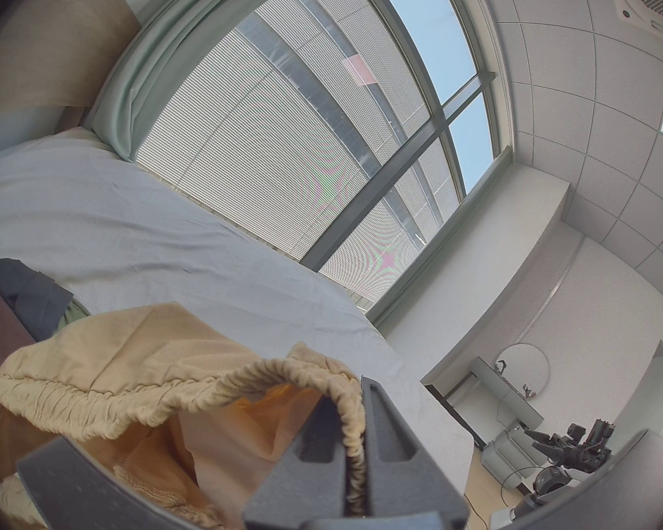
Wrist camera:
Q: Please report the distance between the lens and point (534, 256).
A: The depth is 179.6 cm.
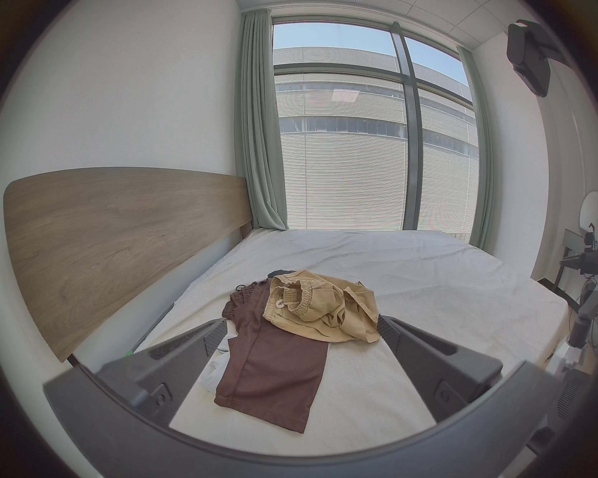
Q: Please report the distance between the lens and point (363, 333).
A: The depth is 35.0 cm.
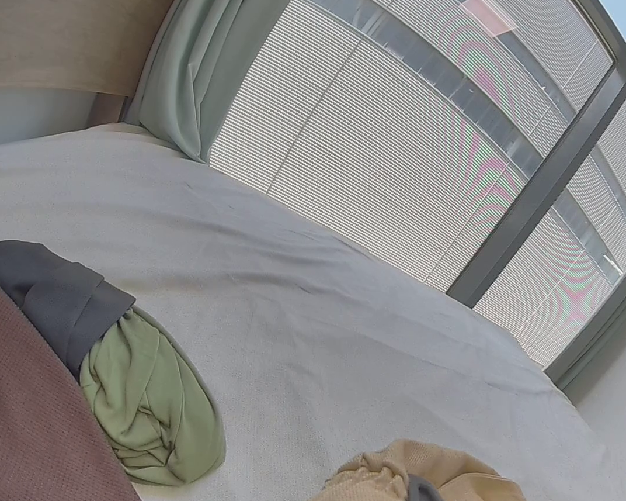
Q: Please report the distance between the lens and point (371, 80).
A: The depth is 108.6 cm.
